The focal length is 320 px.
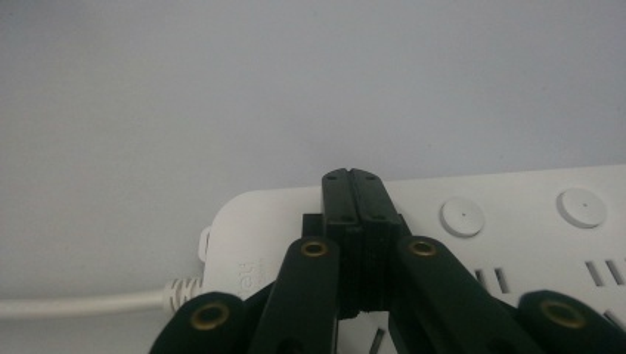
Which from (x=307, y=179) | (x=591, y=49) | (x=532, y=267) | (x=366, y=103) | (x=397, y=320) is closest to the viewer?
(x=397, y=320)

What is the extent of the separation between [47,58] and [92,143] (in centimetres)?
9.3

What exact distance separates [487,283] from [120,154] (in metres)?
0.186

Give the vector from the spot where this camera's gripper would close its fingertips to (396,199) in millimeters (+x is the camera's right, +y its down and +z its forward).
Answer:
(24, 0, 12)

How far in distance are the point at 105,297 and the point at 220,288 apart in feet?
0.155

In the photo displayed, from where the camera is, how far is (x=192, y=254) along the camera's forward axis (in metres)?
0.147

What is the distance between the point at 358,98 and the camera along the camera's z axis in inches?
7.71

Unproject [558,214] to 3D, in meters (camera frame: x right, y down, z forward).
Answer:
(0.092, 0.014, 0.118)

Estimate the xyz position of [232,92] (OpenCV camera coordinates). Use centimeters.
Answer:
(-5.0, -5.4, 20.0)

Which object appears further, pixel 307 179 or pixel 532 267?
pixel 307 179

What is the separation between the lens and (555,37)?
0.221 m

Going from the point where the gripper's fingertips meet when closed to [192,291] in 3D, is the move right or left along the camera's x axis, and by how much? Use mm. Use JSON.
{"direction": "left", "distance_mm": 53}

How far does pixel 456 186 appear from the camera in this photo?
0.126m

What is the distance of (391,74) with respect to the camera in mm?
206

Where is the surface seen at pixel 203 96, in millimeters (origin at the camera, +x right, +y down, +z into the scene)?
(-68, -51, 198)

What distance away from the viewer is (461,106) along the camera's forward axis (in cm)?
19.1

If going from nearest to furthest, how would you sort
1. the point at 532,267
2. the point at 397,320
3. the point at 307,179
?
the point at 397,320 < the point at 532,267 < the point at 307,179

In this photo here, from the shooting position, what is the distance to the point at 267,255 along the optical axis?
115 millimetres

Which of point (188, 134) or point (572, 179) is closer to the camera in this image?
point (572, 179)

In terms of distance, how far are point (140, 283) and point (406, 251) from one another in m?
0.123

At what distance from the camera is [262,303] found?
0.066 meters

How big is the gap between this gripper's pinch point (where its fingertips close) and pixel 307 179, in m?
0.056

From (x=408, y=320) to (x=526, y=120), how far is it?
170 millimetres

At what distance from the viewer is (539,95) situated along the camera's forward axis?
0.638 ft

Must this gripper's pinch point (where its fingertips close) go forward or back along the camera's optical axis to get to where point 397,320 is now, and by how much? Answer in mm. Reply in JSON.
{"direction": "back", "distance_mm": 40}

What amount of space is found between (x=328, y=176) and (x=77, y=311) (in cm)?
10.5

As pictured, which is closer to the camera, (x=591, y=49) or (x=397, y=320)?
(x=397, y=320)
